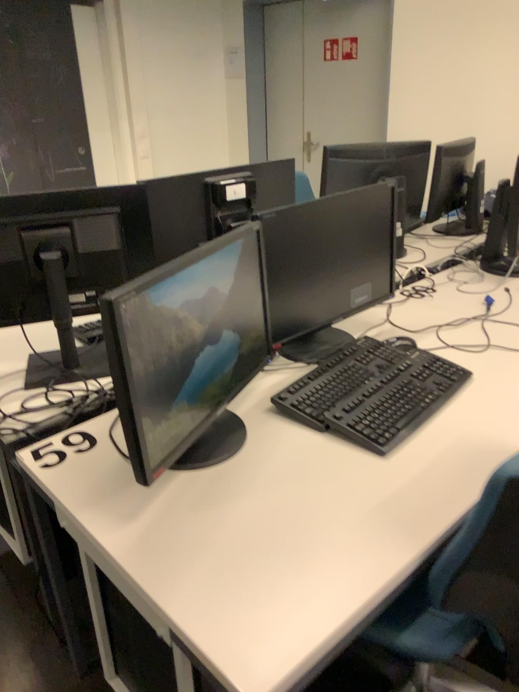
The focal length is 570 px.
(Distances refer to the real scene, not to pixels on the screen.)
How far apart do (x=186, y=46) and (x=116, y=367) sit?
4.16 m

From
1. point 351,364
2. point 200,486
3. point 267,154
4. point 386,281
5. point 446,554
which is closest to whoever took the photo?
point 446,554

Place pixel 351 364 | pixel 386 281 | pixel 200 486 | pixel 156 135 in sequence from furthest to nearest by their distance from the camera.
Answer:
pixel 156 135 → pixel 386 281 → pixel 351 364 → pixel 200 486

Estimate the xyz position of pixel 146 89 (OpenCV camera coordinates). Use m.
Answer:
(-0.83, -1.83, 4.23)

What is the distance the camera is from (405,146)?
8.55 ft

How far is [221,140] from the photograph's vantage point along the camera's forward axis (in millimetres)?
4941

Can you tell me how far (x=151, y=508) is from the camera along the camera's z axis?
43.0 inches

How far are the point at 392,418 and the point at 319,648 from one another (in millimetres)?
586

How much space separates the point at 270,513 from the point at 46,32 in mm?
3841

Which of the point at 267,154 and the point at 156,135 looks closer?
the point at 156,135

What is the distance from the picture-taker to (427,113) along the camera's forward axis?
11.5ft

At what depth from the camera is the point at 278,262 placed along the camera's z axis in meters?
1.46

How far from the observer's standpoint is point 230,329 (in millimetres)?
1290

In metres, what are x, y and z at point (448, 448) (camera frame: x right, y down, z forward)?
(0.41, 0.24, 1.23)

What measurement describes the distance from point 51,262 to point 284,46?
11.9 ft

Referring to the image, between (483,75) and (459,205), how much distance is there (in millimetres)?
933

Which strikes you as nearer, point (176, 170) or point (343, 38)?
point (343, 38)

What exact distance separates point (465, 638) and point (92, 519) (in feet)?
2.52

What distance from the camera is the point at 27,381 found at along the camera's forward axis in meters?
1.57

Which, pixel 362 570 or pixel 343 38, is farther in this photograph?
pixel 343 38

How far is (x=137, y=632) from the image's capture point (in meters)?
1.20

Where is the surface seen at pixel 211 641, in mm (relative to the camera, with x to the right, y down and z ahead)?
(-69, 436, 828)

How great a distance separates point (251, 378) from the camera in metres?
1.46
